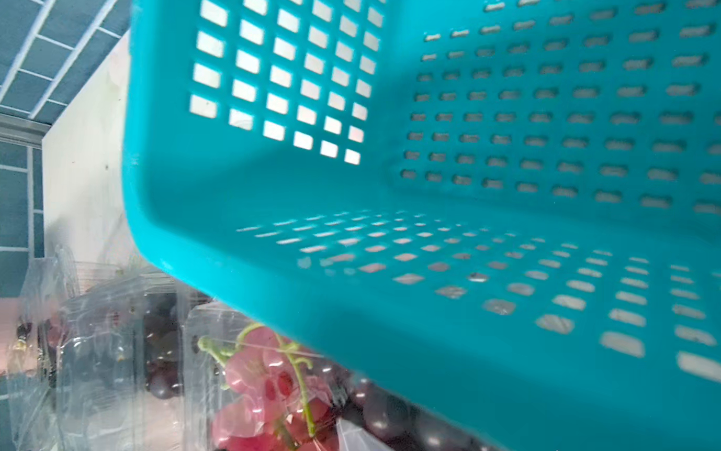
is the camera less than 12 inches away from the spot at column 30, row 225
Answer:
no
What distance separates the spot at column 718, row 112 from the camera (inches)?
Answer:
4.3 inches
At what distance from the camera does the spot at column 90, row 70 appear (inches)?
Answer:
22.3 inches
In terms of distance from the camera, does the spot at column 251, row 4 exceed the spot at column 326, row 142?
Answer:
no
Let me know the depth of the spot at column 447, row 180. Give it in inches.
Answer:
6.7 inches
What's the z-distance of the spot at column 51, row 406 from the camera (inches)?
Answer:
13.6 inches
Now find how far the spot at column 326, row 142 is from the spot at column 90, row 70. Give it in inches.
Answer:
21.9 inches
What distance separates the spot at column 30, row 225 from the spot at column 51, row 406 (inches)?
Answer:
17.2 inches
